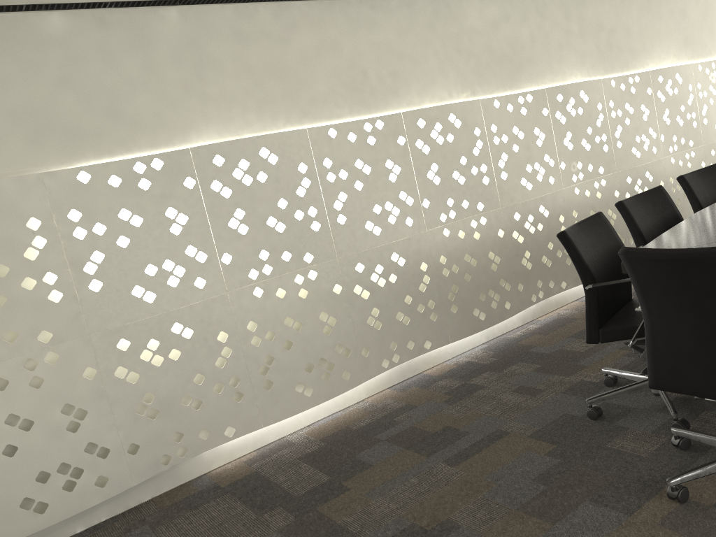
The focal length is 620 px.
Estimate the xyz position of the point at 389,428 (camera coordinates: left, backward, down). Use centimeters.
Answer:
(-14, -279, 72)

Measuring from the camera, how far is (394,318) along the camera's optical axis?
3283 millimetres

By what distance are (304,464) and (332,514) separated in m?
0.47

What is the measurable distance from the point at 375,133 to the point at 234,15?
2.93 feet

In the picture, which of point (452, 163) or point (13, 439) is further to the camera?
point (452, 163)

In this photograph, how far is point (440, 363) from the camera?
3.53 metres

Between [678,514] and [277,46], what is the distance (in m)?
2.51

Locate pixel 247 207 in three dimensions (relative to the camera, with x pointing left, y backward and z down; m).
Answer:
(0.50, -2.82, -0.28)

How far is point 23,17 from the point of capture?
239 cm

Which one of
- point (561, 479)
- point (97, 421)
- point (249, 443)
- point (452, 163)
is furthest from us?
point (452, 163)

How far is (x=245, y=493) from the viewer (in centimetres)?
248

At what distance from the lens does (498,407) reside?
2.75m

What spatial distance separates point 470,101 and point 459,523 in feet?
7.93

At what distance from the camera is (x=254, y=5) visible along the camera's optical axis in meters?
2.92

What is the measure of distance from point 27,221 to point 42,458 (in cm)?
90

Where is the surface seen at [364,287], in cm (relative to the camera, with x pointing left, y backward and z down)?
(-3, -317, 9)

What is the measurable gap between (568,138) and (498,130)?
0.73m

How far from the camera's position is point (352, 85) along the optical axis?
321 cm

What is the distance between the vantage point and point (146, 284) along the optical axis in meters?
2.56

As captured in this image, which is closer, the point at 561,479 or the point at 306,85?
the point at 561,479

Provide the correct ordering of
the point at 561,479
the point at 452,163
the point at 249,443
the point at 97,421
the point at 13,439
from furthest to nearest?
the point at 452,163, the point at 249,443, the point at 97,421, the point at 13,439, the point at 561,479

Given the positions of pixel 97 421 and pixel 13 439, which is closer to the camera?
pixel 13 439

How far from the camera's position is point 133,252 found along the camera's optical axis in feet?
8.34
